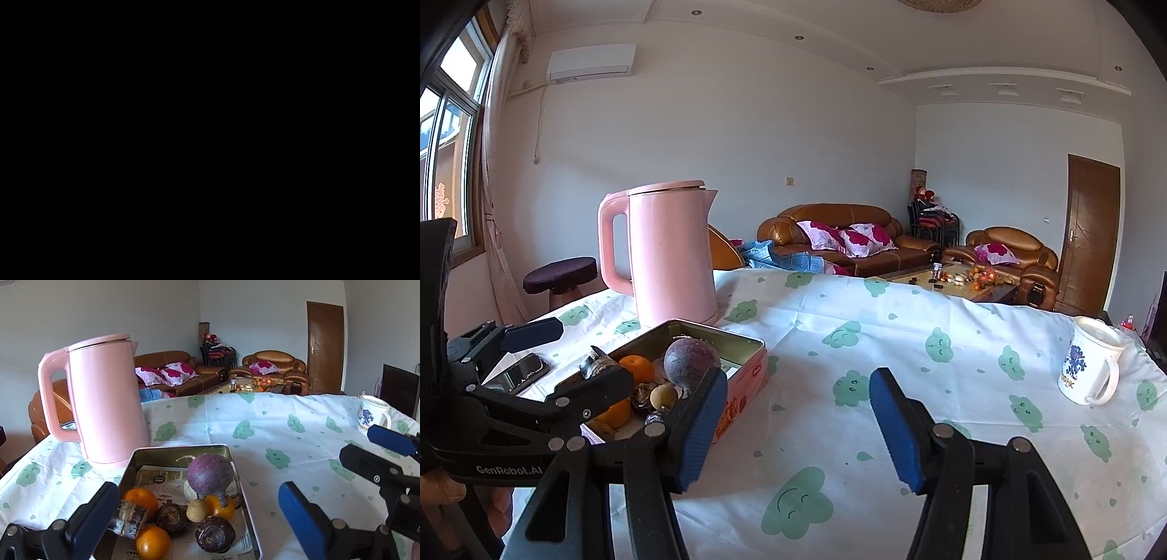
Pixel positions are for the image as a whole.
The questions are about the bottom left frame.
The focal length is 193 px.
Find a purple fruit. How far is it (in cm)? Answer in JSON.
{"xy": [210, 476], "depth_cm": 18.9}
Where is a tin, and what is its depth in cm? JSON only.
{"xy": [244, 531], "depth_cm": 19.1}
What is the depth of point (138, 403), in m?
0.341
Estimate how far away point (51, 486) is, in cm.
26.2
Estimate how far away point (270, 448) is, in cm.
35.9
